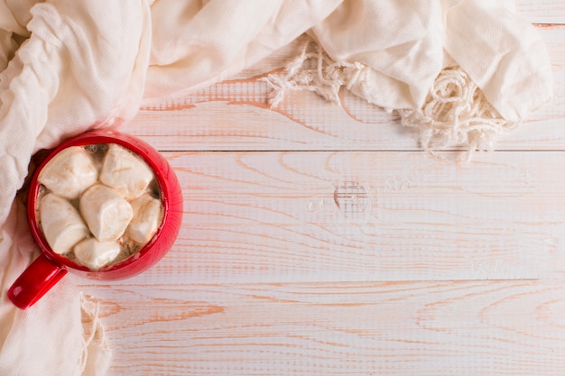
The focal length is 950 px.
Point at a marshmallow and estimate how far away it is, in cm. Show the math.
Position in the image: (69, 172)
Endpoints: (42, 184), (94, 162)
Span in pixels = sqrt((94 - 42)^2 + (184 - 162)^2) = 56 px
True span ≈ 3.5 cm
Depth = focal length * true span / span in pixels = 950 * 3.5 / 56 = 59.4 cm
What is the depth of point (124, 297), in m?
0.67
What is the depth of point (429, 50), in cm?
66.6
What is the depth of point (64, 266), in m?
0.60
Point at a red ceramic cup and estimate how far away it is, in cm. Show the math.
Position in the image: (122, 269)
Endpoints: (12, 301), (169, 166)
Span in pixels = sqrt((169 - 12)^2 + (301 - 166)^2) = 207 px
True span ≈ 13.2 cm
Depth = focal length * true span / span in pixels = 950 * 13.2 / 207 = 60.6 cm
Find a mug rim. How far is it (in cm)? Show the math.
Position in the image: (92, 141)
Endpoints: (56, 261), (137, 139)
Span in pixels = sqrt((137 - 56)^2 + (261 - 139)^2) = 146 px
True span ≈ 9.4 cm
Depth = focal length * true span / span in pixels = 950 * 9.4 / 146 = 61.2 cm
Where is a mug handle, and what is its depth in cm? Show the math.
Position in the image: (35, 281)
Endpoints: (13, 302), (55, 263)
Span in pixels = sqrt((55 - 13)^2 + (302 - 263)^2) = 57 px
True span ≈ 3.6 cm
Depth = focal length * true span / span in pixels = 950 * 3.6 / 57 = 60.0 cm
